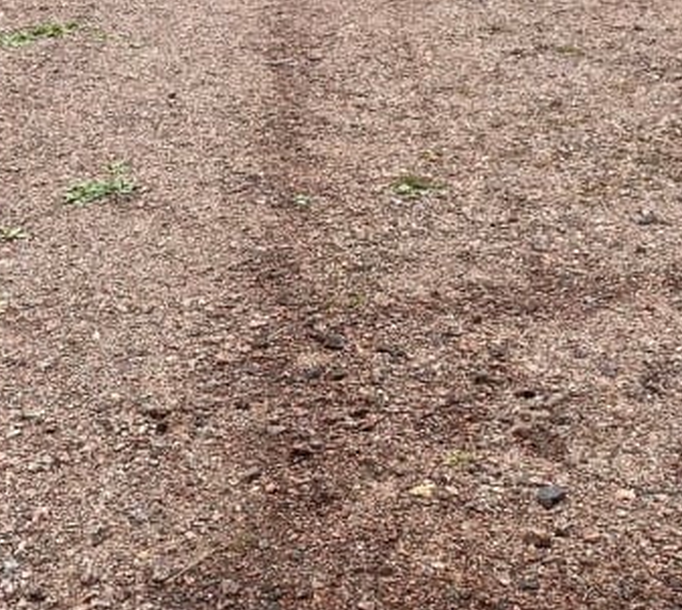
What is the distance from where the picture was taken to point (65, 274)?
173 inches

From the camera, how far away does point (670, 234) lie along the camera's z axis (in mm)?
4746

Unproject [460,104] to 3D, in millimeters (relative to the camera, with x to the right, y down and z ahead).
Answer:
(522, -876, 5973)

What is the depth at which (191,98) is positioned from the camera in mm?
5978

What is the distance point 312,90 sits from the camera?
20.0 feet

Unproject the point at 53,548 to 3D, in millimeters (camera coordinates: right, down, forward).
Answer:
(-673, 569, 3118)

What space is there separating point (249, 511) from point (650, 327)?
1.51 m

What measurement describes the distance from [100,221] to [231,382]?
1.23 meters

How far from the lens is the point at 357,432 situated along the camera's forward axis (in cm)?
358

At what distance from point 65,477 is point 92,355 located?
0.63m

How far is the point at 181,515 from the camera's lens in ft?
10.6

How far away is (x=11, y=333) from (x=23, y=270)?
43 cm

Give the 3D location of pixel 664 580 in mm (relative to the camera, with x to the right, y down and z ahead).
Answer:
(738, 628, 3069)

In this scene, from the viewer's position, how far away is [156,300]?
13.9 ft

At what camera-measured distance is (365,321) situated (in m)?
4.14

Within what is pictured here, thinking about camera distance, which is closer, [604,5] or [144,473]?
[144,473]

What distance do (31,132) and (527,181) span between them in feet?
6.71

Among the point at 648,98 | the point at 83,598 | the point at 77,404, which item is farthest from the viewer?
the point at 648,98

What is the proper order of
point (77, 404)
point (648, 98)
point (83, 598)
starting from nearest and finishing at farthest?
point (83, 598)
point (77, 404)
point (648, 98)

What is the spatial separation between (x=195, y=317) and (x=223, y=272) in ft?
1.07

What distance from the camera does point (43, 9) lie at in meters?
7.23

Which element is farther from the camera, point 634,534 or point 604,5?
point 604,5

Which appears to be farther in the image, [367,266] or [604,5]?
[604,5]
